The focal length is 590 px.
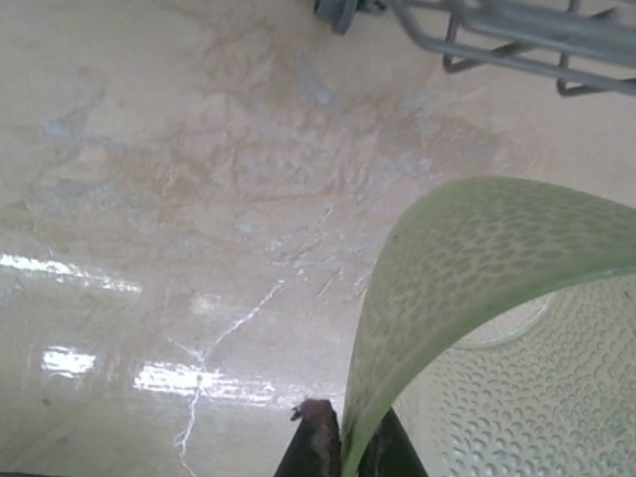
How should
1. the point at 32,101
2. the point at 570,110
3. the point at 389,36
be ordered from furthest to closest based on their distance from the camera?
the point at 570,110 → the point at 389,36 → the point at 32,101

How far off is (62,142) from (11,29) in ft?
0.180

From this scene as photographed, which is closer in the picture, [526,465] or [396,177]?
[526,465]

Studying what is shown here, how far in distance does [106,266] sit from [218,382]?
8.1 centimetres

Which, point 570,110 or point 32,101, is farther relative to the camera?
point 570,110

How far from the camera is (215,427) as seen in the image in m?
0.308

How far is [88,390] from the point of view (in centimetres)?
29.5

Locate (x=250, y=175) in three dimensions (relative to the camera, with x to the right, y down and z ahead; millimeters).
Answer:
(-33, -31, 294)

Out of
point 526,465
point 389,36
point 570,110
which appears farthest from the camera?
point 570,110

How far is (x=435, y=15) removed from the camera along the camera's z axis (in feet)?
0.977

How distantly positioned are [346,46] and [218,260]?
0.125 meters

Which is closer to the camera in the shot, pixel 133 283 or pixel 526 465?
pixel 526 465

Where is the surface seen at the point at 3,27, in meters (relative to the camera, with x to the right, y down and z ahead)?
(-0.142, -0.096, 0.267)

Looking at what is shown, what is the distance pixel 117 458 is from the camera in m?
0.302

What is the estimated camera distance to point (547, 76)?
1.008ft

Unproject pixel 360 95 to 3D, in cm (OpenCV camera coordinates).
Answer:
(2.2, -7.3, 29.7)

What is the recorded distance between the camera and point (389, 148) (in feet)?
0.995

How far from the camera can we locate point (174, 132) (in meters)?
0.285

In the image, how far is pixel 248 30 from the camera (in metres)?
0.284

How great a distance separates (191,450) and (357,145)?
0.179m

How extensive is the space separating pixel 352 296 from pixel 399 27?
0.461 ft

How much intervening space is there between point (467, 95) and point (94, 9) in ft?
0.618

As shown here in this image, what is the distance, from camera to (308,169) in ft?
0.978
